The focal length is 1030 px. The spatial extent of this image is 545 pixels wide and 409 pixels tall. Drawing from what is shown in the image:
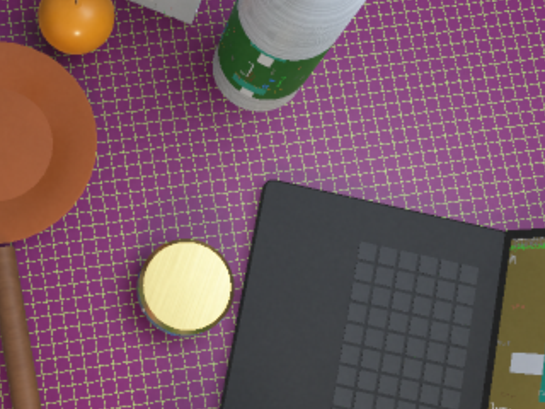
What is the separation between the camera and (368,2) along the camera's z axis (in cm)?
102.1

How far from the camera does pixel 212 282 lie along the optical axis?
0.908 meters

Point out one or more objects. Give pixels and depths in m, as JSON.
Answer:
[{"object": "laptop", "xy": [464, 397], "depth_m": 0.956}, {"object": "can", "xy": [186, 287], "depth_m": 0.903}, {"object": "bottle", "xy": [293, 7], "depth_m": 0.744}]

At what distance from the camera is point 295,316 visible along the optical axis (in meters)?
0.941

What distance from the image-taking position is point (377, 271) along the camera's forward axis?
961mm

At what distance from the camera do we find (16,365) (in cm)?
87.2

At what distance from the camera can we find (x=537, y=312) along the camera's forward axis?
36.79 inches

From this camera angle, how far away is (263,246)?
0.946 meters
